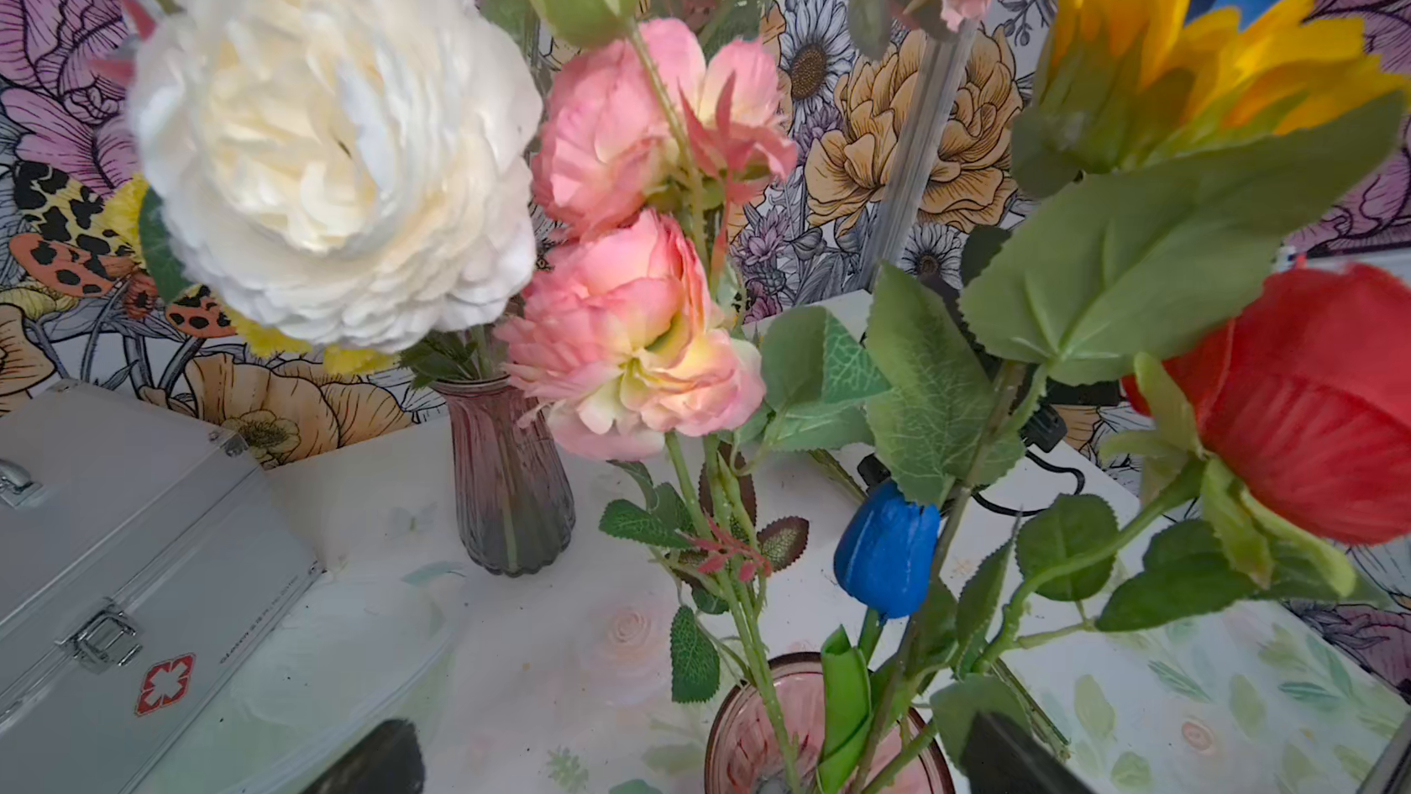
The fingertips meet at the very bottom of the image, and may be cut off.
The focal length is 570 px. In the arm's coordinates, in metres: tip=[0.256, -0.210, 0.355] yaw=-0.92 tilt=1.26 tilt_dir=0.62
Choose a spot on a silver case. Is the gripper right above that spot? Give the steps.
Silver case: at (84, 557)
Spot straight below the gripper: below the picture
Gap right in the picture ≈ -0.337 m
Gap up in the picture ≈ 0.153 m
Picture right, in the arm's axes = (cos(yaw), sin(yaw)) = (cos(-0.92), sin(-0.92)) = (0.606, -0.796)
Picture up, in the arm's axes = (-sin(yaw), cos(yaw)) = (0.796, 0.606)
Move = gap right × picture right + gap up × picture up = -0.337 × (0.606, -0.796) + 0.153 × (0.796, 0.606) = (-0.082, 0.361) m
Target = tip + move = (0.256, -0.210) + (-0.082, 0.361) = (0.174, 0.151) m
Length of the move = √((-0.082)² + 0.361²) = 0.370 m
Lined up (within 0.02 m)? 0.370 ≥ 0.02, so no
